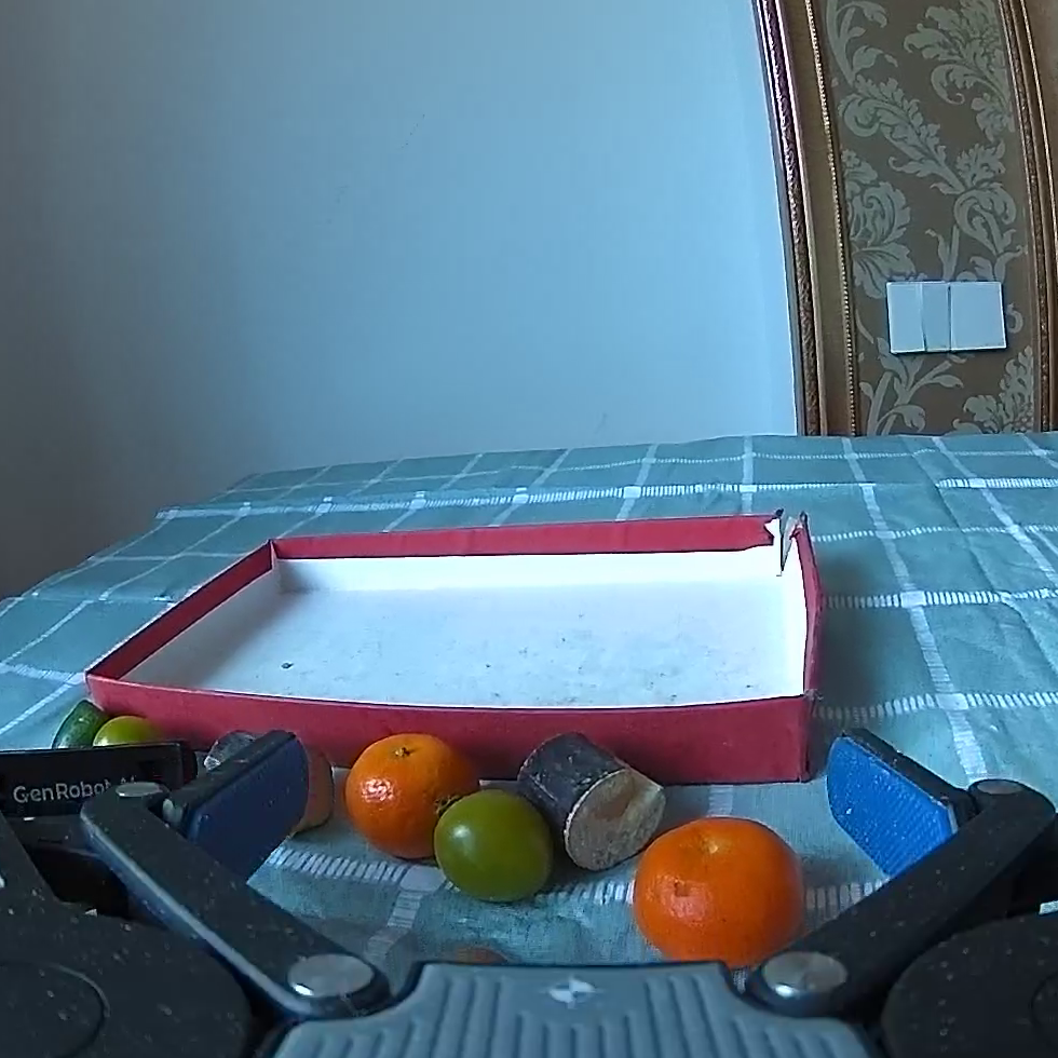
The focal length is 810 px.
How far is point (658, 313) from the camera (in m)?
0.962
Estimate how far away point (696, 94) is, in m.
0.867
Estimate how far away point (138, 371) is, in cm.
97.1
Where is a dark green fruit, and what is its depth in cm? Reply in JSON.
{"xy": [82, 723], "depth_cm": 29.7}
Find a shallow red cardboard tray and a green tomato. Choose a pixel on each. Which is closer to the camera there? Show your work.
Shallow red cardboard tray: at (664, 641), depth ≈ 37.7 cm
Green tomato: at (490, 836), depth ≈ 21.8 cm
Compare the depths: 21.8 < 37.7
Answer: green tomato
